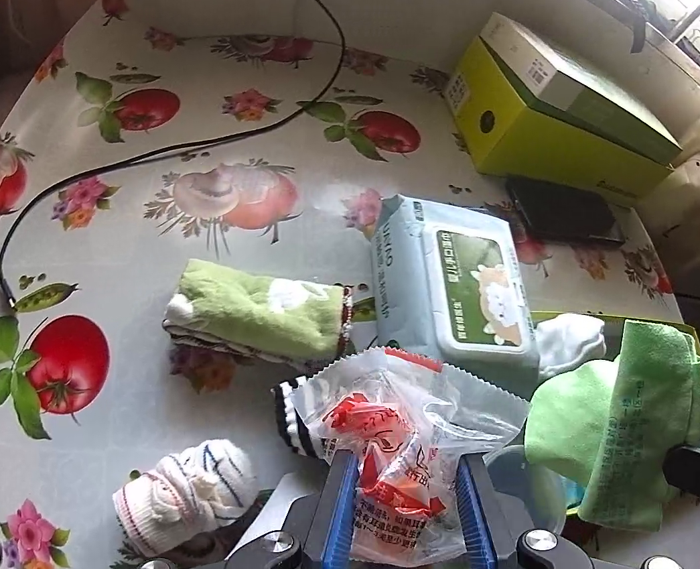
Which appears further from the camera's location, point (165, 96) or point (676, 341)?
point (165, 96)

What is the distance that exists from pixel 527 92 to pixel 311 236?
0.24 m

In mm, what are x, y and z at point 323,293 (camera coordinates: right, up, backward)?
(-17, -5, -255)

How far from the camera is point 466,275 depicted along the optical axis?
24.8 cm

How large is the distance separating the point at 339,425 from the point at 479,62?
42.9cm

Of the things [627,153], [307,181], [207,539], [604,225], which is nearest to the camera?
[207,539]

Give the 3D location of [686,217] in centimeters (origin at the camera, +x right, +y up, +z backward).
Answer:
(47.8, 12.5, -44.9)

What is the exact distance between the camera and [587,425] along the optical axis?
14.6cm

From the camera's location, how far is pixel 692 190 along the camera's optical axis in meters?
0.42

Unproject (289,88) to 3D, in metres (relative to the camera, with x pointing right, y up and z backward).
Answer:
(-0.070, 0.215, -0.409)

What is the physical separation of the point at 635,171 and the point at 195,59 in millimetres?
541

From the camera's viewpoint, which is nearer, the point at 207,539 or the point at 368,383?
the point at 368,383

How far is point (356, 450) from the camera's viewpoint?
0.11 metres

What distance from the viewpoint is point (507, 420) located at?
0.11 metres

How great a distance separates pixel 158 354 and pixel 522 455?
233mm

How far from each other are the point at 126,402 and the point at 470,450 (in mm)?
214

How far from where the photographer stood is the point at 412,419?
0.11 m

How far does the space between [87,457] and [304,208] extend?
0.790 feet

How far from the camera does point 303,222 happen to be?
321 mm

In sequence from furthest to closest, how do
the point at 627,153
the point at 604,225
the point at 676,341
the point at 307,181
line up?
the point at 604,225, the point at 627,153, the point at 307,181, the point at 676,341

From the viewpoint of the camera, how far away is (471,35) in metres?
0.43

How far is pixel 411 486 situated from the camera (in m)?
0.10

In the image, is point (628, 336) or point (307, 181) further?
point (307, 181)
